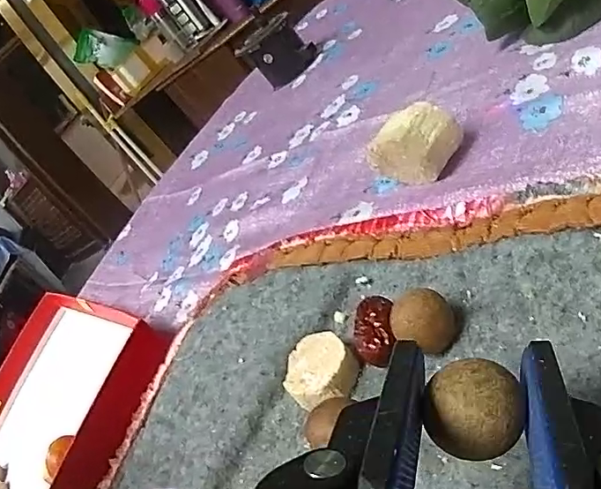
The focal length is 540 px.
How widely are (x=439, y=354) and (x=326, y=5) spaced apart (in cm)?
66.7

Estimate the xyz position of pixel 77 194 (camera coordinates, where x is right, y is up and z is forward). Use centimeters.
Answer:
(-171.2, 34.5, 387.1)

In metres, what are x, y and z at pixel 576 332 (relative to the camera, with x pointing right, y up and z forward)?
(0.083, -0.028, 0.150)

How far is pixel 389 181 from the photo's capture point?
0.971 feet

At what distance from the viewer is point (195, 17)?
1885mm

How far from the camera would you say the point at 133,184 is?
4366mm

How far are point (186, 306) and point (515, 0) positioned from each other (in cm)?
29.6

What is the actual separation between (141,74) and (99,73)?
20.6cm

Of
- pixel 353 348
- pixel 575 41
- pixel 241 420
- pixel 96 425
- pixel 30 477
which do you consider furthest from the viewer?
pixel 30 477

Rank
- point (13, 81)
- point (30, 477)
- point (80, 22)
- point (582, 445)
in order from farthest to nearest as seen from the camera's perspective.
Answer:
point (13, 81) → point (80, 22) → point (30, 477) → point (582, 445)

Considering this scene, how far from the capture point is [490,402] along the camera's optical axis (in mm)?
102

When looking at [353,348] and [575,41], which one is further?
[575,41]

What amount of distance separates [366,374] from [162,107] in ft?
7.577

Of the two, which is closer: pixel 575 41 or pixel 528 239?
pixel 528 239

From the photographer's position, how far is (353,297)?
23.7 cm

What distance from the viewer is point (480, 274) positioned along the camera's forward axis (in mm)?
192

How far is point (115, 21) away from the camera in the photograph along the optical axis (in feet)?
7.179

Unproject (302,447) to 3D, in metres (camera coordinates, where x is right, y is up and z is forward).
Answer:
(-0.002, -0.078, 0.203)

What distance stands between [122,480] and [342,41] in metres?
0.472

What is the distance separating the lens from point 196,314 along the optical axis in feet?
1.070

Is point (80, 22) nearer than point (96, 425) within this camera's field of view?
No

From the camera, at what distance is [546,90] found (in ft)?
0.832

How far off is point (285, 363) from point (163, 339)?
5.34 inches
